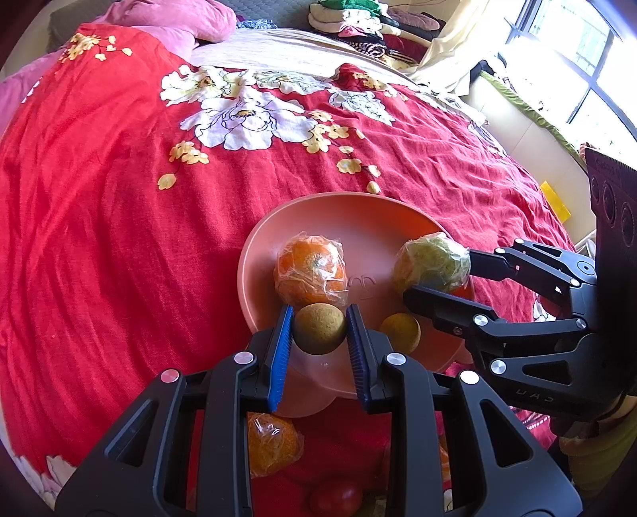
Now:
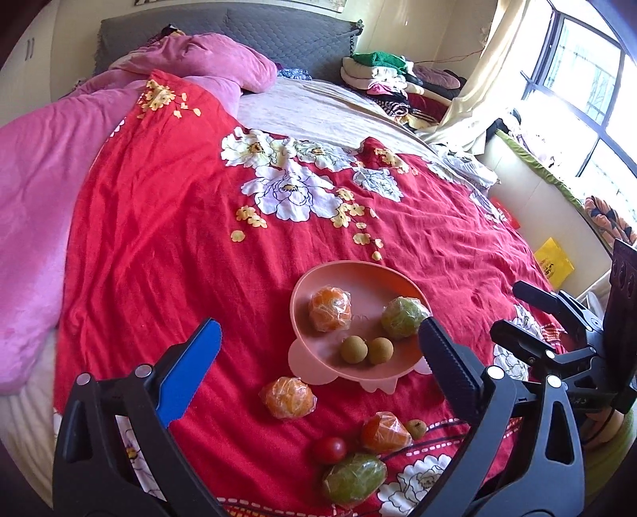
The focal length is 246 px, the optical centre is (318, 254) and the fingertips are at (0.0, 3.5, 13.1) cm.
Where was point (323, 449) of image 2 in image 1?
[328, 499]
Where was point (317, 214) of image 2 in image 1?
[283, 139]
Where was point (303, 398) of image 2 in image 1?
[280, 445]
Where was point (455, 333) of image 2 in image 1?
[493, 292]
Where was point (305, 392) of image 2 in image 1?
[282, 434]
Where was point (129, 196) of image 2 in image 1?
[34, 162]
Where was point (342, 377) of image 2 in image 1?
[342, 396]
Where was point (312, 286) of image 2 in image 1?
[278, 238]
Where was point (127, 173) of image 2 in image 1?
[32, 135]
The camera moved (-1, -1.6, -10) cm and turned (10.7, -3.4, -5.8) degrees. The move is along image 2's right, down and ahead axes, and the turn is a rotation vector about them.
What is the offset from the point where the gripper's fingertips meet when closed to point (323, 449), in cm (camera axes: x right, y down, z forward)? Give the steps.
Same point in image 1: (328, 499)
Lens distortion: too large to triangulate
Estimated depth ≈ 15.0 cm
Right of the camera ≈ 0.5 cm
Down from the camera ≈ 15.5 cm
Offset = (right, down, depth) − fingertips = (0.5, 15.5, 15.0) − (0.0, 3.5, 13.1) = (0.5, 12.0, 1.9) cm
Would the fingertips close on that exact spot? no
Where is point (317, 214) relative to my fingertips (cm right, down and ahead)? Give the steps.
Same point in image 1: (283, 139)
Lens distortion: too large to triangulate
Estimated depth ≈ 33.7 cm
Right of the camera = (x − centre x) × depth / focal length = (317 − 318) × 33.7 / 246 = -0.1 cm
Down from the camera = (y − centre y) × depth / focal length = (214 − 254) × 33.7 / 246 = -5.5 cm
Offset = (right, down, depth) − fingertips = (-0.1, -5.5, 33.7) − (0.0, 3.5, 13.1) = (-0.1, -9.0, 20.6) cm
Would the fingertips close on that exact spot? no
